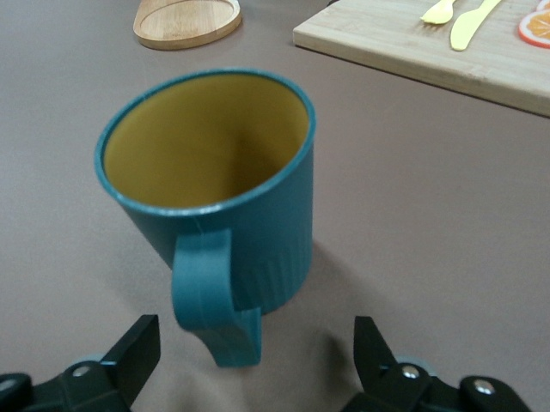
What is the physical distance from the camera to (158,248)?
125mm

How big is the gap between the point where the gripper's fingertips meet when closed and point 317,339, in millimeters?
30

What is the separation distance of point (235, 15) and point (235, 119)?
316 mm

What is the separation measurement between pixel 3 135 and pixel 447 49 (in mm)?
416

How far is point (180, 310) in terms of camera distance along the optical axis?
9.9 centimetres

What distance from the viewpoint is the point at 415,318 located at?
0.546 ft

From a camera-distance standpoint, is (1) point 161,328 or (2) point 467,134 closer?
(1) point 161,328

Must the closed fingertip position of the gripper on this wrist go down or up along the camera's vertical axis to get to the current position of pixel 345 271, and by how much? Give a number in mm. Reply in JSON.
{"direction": "up", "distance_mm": 28}

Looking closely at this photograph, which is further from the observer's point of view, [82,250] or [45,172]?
[45,172]

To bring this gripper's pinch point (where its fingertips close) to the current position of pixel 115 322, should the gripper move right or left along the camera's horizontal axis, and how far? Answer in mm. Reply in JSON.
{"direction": "left", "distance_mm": 78}

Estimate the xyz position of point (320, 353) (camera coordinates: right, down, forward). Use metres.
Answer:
(0.021, 0.070, 0.161)

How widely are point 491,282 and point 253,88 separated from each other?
15.6cm

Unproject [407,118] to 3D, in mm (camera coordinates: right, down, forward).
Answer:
(104, -73, 265)

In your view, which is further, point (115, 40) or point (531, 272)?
point (115, 40)

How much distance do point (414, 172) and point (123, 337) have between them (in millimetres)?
199

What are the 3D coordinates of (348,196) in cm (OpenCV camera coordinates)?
(4.7, -0.8, 22.0)

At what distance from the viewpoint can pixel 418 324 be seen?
0.539 ft

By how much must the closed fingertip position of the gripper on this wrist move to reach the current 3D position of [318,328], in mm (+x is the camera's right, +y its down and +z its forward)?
(31, -2, 4)

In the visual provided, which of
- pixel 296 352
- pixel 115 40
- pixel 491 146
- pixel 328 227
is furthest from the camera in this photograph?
pixel 115 40

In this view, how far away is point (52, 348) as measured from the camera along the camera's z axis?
0.575ft

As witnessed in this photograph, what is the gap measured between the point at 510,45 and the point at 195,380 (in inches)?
14.00

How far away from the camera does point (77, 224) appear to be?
0.752 ft

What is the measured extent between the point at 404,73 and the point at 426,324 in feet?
0.76

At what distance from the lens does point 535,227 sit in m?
0.19

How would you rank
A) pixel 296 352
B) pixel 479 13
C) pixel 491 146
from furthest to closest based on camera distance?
pixel 479 13 > pixel 491 146 > pixel 296 352

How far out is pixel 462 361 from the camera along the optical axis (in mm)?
152

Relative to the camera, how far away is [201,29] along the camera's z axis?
0.39 meters
